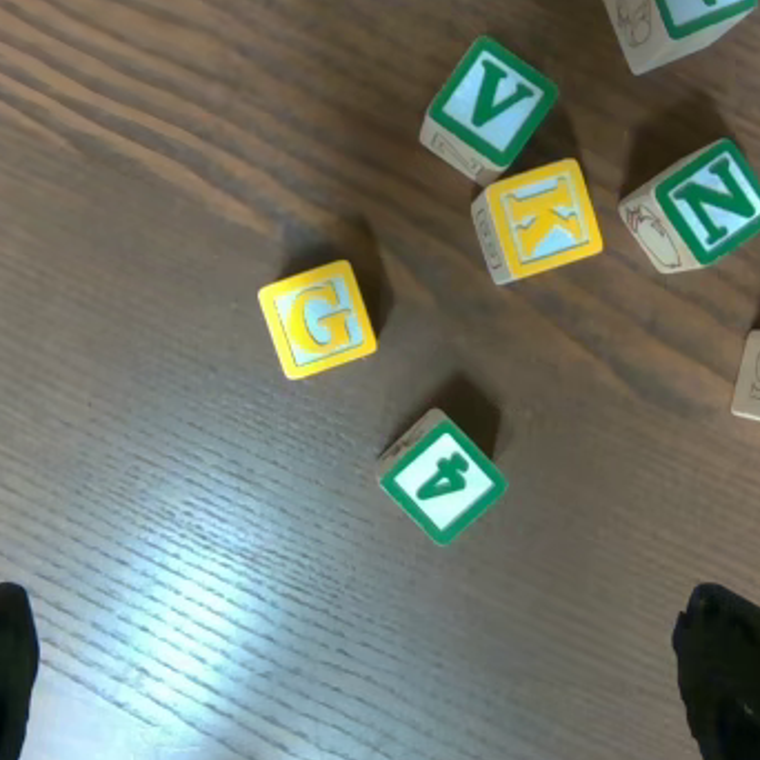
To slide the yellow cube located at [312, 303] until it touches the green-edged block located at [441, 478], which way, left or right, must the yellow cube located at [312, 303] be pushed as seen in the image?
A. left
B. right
B
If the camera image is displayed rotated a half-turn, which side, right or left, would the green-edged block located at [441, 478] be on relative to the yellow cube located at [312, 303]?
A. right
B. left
B
